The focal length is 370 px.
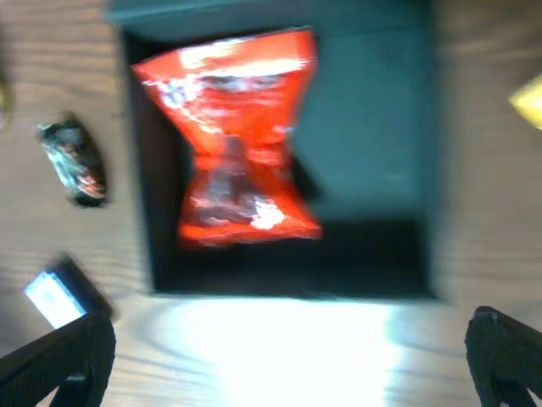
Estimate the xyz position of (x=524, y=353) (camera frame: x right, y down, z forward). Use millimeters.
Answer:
(50, 29, 69)

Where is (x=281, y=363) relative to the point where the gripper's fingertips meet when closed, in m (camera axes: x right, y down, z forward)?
(0.006, 0.110, 0.236)

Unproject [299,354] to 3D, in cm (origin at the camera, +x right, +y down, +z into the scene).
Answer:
(2.6, 13.4, 32.5)

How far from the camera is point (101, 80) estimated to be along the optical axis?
0.324m

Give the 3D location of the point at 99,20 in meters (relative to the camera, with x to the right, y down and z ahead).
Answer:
(-0.145, -0.155, 0.314)

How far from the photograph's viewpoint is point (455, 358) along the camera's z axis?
29.3 centimetres

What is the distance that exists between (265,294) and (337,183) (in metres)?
0.104

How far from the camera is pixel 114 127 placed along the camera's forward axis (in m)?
0.328

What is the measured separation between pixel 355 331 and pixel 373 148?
6.09 inches

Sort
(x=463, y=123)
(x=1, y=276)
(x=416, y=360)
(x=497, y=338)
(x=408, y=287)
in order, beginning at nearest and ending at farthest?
(x=497, y=338) < (x=408, y=287) < (x=463, y=123) < (x=416, y=360) < (x=1, y=276)

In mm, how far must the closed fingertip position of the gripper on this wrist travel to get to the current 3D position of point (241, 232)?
183

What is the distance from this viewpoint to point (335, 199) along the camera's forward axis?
293 millimetres

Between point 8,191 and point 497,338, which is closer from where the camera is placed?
point 497,338

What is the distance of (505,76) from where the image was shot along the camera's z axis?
0.250 meters

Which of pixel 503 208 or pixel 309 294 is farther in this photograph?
pixel 503 208

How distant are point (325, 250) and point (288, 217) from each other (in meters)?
0.057

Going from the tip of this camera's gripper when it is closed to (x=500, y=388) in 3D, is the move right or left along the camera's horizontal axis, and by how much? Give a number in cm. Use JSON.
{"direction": "right", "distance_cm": 4.6}

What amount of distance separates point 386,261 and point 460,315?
0.240 ft

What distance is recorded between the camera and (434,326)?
0.293 m

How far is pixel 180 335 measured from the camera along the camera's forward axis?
351mm

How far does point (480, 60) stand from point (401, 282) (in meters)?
0.167

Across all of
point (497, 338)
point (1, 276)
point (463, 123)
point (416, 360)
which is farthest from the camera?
point (1, 276)

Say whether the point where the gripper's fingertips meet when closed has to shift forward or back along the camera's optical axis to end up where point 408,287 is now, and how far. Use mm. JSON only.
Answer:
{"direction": "forward", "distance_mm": 138}

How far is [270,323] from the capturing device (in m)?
0.327

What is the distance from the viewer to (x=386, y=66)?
0.267 m

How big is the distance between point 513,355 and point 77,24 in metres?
0.377

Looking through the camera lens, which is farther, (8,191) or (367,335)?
(8,191)
